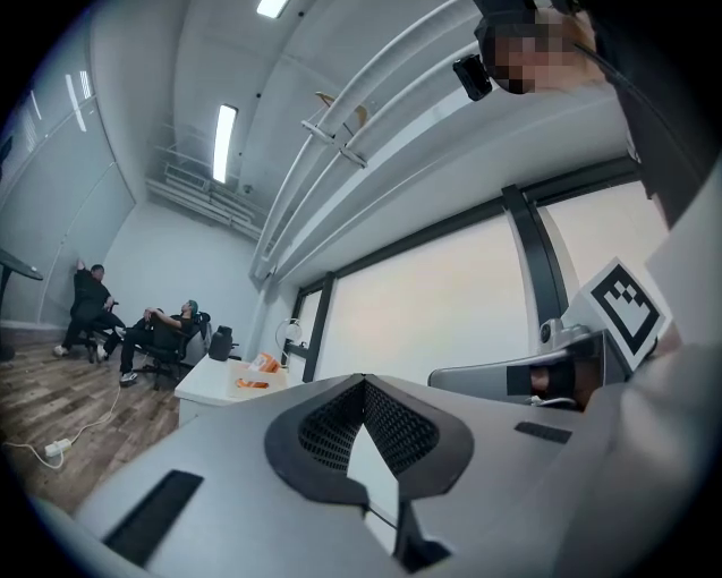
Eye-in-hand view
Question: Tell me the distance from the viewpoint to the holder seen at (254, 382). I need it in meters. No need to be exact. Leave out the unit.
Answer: 0.51

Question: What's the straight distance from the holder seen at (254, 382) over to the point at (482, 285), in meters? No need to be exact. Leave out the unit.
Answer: 1.03

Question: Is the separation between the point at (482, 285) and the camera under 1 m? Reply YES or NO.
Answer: YES

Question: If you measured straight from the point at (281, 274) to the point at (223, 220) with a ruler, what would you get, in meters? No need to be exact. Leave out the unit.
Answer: 1.58

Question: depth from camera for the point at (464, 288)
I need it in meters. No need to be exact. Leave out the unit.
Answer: 0.77

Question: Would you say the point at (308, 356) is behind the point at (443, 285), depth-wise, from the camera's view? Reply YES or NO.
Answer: YES

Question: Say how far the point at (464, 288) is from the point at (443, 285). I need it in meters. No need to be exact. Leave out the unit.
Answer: 0.12

